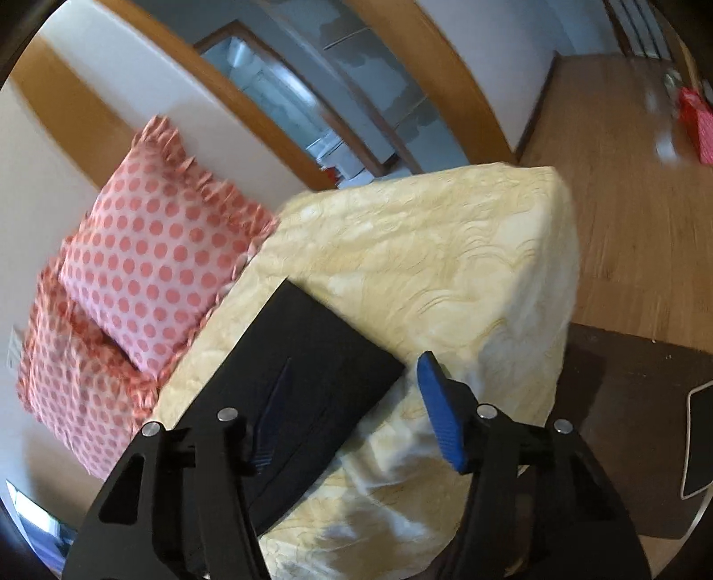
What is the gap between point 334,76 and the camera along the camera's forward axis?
2.980 feet

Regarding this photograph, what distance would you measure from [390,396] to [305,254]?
0.201 meters

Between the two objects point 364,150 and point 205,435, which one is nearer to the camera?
point 205,435

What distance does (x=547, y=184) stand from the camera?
0.130 metres

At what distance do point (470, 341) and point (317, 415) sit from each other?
0.085m

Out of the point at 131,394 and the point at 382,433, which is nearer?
the point at 382,433

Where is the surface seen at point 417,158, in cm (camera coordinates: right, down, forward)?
(30.1, -65.3, 121.0)

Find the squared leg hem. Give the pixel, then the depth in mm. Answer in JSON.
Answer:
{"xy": [321, 353], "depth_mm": 162}

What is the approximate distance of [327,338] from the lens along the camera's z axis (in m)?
0.168

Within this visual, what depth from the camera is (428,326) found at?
135 mm

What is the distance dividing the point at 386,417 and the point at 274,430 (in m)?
0.057

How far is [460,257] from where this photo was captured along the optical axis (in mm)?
147

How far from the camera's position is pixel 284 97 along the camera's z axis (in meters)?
2.628

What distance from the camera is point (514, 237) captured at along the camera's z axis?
129mm

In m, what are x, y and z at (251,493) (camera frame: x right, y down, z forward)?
(-0.059, 0.114, 0.117)

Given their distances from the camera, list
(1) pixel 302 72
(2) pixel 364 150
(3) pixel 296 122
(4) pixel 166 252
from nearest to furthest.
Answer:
(4) pixel 166 252
(1) pixel 302 72
(2) pixel 364 150
(3) pixel 296 122

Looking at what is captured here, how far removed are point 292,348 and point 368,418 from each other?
8.0 centimetres

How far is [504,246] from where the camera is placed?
13.1cm
